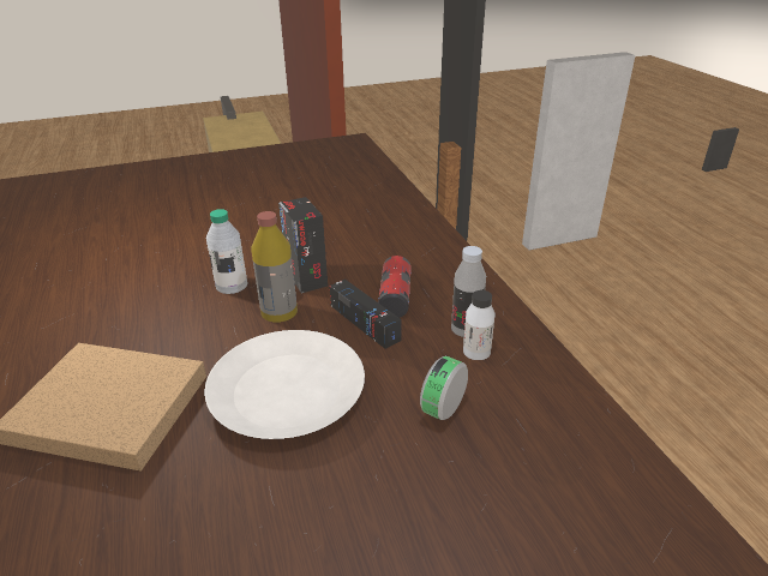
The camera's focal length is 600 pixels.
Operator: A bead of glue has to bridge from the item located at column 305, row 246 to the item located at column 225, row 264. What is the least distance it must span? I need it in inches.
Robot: 3 in.
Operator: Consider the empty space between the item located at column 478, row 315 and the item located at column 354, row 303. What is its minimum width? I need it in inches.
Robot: 4 in.
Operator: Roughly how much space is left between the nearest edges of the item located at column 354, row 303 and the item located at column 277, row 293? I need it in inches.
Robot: 2 in.
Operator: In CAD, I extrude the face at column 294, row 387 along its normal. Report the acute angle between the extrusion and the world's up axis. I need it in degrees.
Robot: 0°.
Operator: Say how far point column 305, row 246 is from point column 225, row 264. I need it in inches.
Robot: 6 in.
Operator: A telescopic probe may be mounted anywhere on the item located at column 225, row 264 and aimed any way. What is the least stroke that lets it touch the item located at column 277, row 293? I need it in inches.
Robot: 3 in.
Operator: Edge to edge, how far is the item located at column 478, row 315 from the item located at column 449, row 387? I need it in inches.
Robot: 3 in.
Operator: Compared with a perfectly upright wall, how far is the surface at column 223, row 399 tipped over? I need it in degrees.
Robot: 61°.
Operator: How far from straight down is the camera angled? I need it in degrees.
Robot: 56°.
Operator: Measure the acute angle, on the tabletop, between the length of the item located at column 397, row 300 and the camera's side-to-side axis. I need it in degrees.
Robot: 86°.
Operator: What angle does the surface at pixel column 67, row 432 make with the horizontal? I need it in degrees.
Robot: 0°.
